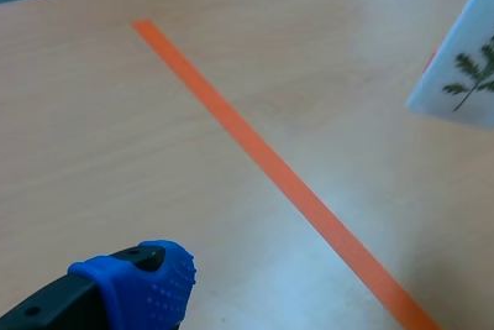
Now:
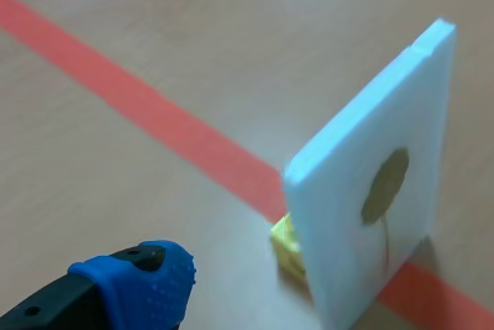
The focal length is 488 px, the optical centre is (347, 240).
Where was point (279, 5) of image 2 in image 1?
[357, 123]
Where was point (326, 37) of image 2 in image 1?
[379, 149]
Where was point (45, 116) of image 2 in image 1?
[219, 156]
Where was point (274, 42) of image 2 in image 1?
[350, 144]
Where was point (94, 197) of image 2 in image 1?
[239, 205]
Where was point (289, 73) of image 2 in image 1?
[354, 164]
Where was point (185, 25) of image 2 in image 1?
[302, 122]
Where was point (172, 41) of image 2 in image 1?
[293, 129]
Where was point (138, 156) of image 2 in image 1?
[265, 190]
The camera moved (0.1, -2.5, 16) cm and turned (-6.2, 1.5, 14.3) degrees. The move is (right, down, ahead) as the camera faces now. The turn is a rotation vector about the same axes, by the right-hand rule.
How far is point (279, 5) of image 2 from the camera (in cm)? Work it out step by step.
Same point in image 1: (357, 123)
Lens distortion: small
With the camera's turn undone = (357, 123) rotated by (6.2, -1.5, -14.3) degrees = (308, 69)
Disparity in y = 69 - 5 = 64 px
Pixels from centre = 69 - 240 = -171 px
Depth = (focal length * move down - pixels from centre * move ahead) / disparity = (488 * (-2.5) - (-171) * 16) / 64 = (-1220 - (-2736)) / 64 = 1516 / 64 = 23.7 cm
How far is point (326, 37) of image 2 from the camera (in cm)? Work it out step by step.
Same point in image 1: (379, 149)
Lens distortion: small
With the camera's turn undone = (379, 149) rotated by (6.2, -1.5, -14.3) degrees = (336, 90)
Disparity in y = 90 - 37 = 53 px
Pixels from centre = 90 - 240 = -150 px
Depth = (focal length * move down - pixels from centre * move ahead) / disparity = (488 * (-2.5) - (-150) * 16) / 53 = (-1220 - (-2400)) / 53 = 1180 / 53 = 22.3 cm
